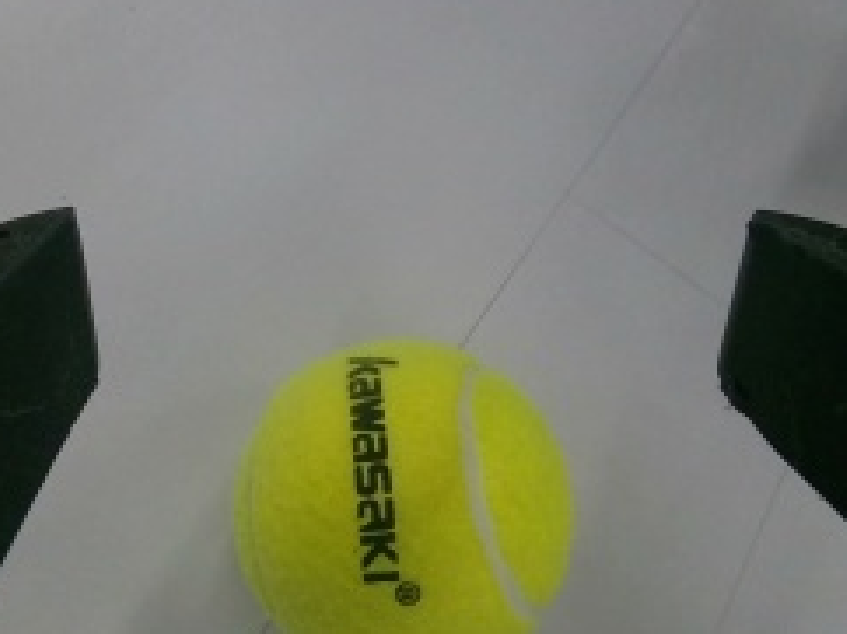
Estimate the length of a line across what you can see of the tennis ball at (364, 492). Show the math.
Real size ≈ 6.0 cm
Edges: (259, 429), (547, 602)
Size in the image = √((547 − 259)² + (602 − 429)²) = 336 px
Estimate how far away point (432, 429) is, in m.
0.128
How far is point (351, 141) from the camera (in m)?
0.224
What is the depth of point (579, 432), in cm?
20.2
